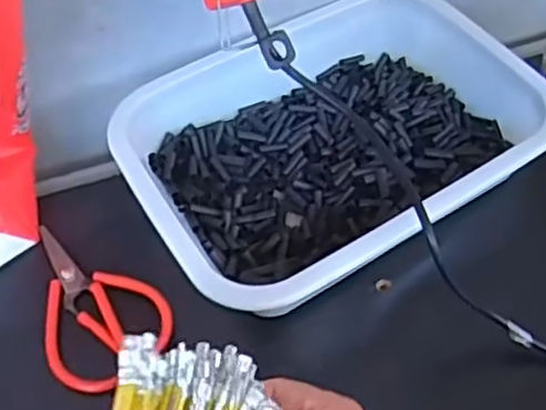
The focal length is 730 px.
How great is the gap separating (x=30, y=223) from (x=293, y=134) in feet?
0.75

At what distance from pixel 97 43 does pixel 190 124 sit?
10.6 cm

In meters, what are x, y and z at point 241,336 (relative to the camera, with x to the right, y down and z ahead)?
(-0.022, 0.098, 0.567)

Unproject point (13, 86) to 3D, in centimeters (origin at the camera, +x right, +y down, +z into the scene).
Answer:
(-18.4, -8.6, 54.2)

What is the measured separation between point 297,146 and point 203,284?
183 mm

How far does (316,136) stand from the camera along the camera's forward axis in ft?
2.09

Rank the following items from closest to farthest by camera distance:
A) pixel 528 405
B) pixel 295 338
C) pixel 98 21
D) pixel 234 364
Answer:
pixel 234 364
pixel 528 405
pixel 295 338
pixel 98 21

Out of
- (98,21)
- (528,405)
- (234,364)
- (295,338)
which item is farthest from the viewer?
(98,21)

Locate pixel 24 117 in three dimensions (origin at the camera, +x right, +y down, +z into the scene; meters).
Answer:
(-0.195, -0.071, 0.601)

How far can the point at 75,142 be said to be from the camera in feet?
2.34

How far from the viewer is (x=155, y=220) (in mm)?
536

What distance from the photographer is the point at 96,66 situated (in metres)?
0.66

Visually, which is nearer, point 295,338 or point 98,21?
point 295,338

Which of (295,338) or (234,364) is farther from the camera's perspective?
(295,338)

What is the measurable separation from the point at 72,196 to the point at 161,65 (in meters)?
0.14

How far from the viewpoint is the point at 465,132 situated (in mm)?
617

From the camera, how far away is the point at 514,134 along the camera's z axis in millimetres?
612

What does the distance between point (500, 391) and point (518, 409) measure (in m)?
0.02

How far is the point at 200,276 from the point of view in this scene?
0.50 metres

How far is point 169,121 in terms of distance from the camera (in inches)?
25.15

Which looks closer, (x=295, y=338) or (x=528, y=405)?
(x=528, y=405)

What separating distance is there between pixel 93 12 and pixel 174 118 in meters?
0.11

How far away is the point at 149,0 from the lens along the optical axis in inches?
24.40
